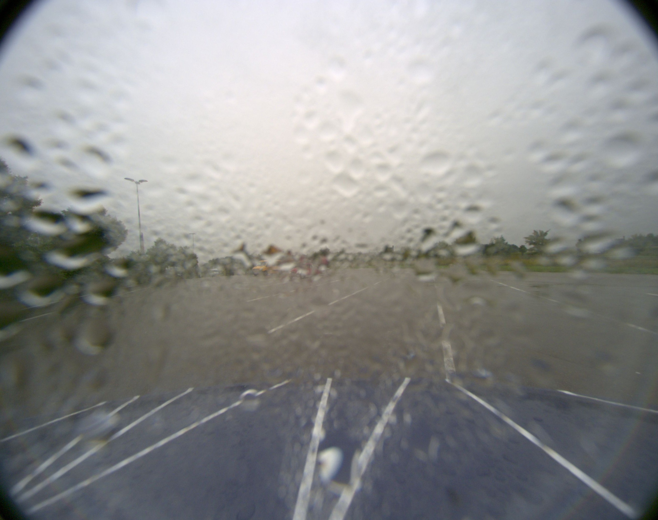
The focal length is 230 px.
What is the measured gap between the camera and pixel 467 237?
5528cm

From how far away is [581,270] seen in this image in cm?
1677

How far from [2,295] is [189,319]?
8127mm

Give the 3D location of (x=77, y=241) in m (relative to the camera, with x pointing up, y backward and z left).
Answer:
(1.33, -14.40, 15.75)

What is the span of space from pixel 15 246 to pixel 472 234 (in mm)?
65986

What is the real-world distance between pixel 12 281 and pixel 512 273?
2943cm

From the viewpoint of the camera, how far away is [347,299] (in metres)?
9.73

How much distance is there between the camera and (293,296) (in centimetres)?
1129

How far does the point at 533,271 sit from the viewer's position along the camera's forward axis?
19353 millimetres

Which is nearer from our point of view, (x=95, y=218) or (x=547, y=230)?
(x=95, y=218)

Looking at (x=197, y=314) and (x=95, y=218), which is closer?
(x=197, y=314)

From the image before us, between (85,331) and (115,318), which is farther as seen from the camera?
(115,318)

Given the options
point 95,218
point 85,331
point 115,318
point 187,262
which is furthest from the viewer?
point 187,262

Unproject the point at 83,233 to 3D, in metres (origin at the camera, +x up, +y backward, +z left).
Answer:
(1.77, -14.36, 15.35)

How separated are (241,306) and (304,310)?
110 inches

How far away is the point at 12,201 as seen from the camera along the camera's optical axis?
892 centimetres

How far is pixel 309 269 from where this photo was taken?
921 inches

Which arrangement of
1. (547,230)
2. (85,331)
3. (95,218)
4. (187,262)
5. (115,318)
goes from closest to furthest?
(85,331) < (115,318) < (95,218) < (187,262) < (547,230)

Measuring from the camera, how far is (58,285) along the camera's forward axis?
11.3 meters

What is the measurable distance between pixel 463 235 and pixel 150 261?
6111 cm

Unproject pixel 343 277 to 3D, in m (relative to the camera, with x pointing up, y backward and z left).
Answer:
(-1.45, -21.88, -1.24)

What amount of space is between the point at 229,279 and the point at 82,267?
500 inches

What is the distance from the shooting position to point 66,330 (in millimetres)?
6342
